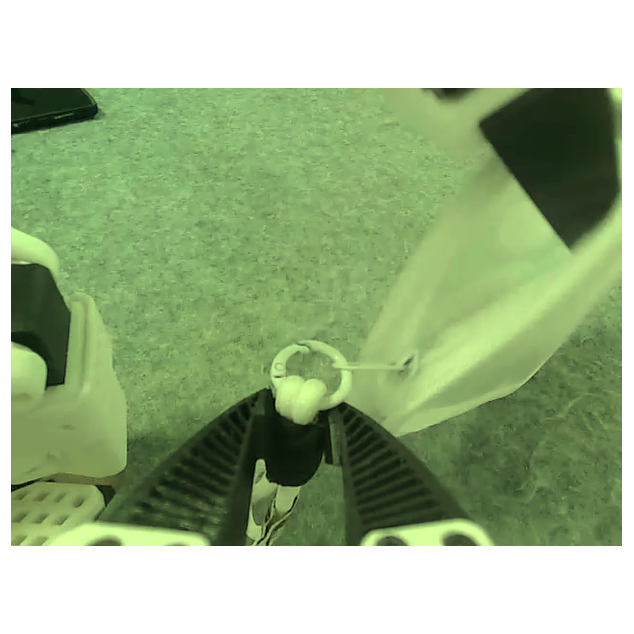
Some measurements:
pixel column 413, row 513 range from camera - 81 mm
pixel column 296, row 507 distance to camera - 223 mm
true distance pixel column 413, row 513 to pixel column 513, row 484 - 192 mm
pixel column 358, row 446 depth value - 103 mm
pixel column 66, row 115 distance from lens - 389 mm
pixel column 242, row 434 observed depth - 107 mm
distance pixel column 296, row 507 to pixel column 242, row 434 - 135 mm
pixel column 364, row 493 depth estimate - 87 mm
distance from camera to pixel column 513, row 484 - 242 mm
